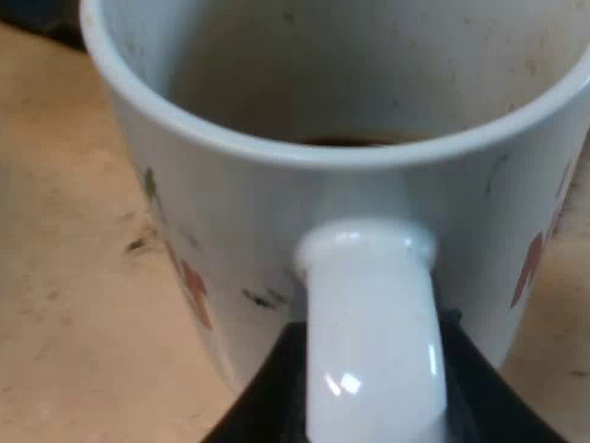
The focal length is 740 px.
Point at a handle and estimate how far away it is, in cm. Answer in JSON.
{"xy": [376, 366], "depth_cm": 8.6}
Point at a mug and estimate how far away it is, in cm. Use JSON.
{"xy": [255, 30], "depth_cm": 16.1}
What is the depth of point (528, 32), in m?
0.141
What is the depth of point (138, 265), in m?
0.311
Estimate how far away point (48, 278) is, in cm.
31.1
